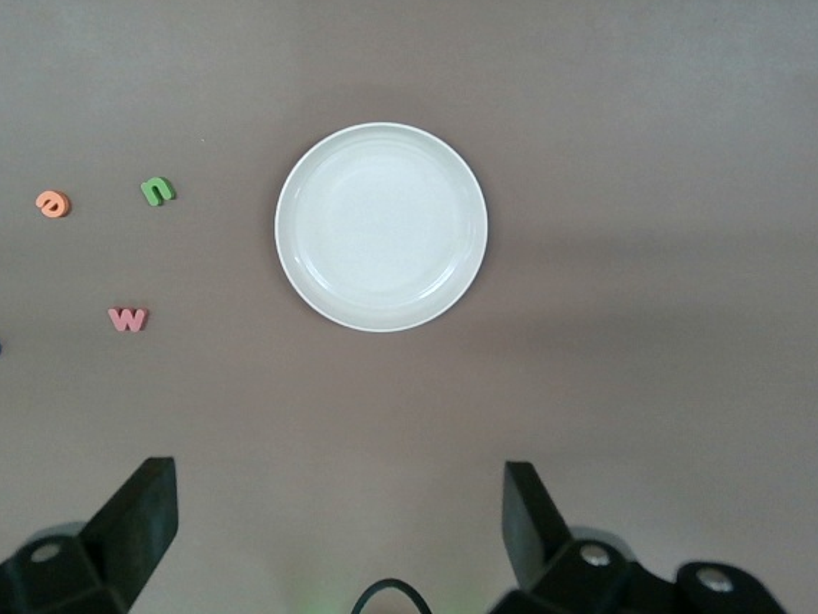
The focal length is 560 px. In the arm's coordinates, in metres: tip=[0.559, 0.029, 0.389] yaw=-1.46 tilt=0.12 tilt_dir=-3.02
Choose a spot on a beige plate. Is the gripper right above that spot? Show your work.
Beige plate: pixel (383, 225)
Spot straight below the gripper: (365, 240)
Offset right in the picture ≈ 0.018 m
Offset up in the picture ≈ 0.015 m
Picture right, in the arm's axes = (cos(yaw), sin(yaw)) = (cos(-1.46), sin(-1.46)) = (0.111, -0.994)
Picture up, in the arm's axes = (-sin(yaw), cos(yaw)) = (0.994, 0.111)
Move = offset right × picture right + offset up × picture up = 0.018 × (0.111, -0.994) + 0.015 × (0.994, 0.111) = (0.017, -0.016) m
Goal = tip + move = (0.559, 0.029) + (0.017, -0.016) = (0.576, 0.013) m
Length of the move = √(0.017² + (-0.016)²) = 0.023 m
Lined up (within 0.02 m)? 0.023 ≥ 0.02, so no
